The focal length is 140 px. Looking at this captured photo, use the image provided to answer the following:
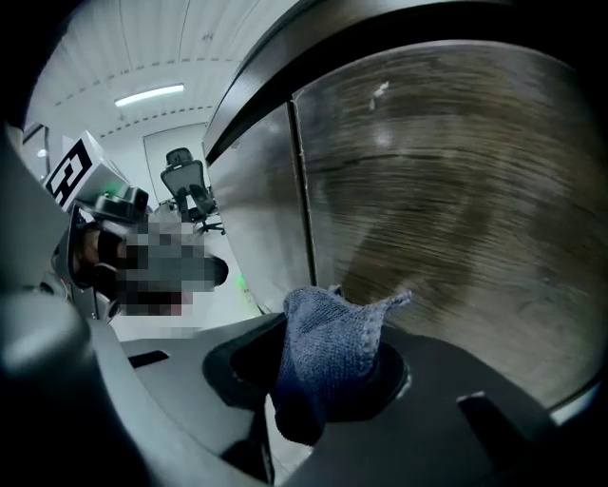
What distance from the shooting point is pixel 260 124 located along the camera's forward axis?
0.130 metres

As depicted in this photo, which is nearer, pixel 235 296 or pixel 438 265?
pixel 438 265

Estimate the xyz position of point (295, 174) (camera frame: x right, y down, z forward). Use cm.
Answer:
(-0.9, -6.5, 12.8)

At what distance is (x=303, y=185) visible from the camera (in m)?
0.128

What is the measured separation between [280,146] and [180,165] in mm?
1823

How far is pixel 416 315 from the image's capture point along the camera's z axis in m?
0.109

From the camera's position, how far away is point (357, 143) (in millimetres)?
78

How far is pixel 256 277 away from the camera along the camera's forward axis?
1.259 feet

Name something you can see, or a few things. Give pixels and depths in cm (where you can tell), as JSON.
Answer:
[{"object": "blue cloth", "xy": [332, 347]}, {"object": "door", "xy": [456, 210]}, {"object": "office chair", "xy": [191, 191], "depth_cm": 133.4}]

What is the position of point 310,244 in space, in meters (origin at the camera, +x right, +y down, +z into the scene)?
(0.005, 0.002, 0.157)

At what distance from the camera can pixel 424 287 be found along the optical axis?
0.084 m

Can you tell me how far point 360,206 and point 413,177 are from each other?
0.040 m

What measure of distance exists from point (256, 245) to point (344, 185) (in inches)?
8.91

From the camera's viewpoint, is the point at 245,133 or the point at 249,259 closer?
the point at 245,133

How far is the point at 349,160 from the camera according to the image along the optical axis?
8.8cm

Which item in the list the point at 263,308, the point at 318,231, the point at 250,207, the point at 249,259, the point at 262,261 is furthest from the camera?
the point at 263,308

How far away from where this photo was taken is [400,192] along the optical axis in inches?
2.89

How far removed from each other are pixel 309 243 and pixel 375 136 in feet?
0.379
